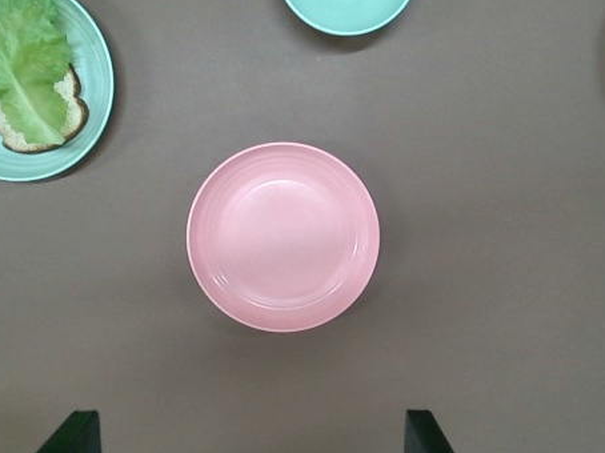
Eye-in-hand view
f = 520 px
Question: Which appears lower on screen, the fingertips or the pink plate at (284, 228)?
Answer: In the frame, the fingertips appear lower than the pink plate at (284, 228).

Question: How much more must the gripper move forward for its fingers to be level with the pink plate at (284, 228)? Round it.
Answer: Around 15 in forward.

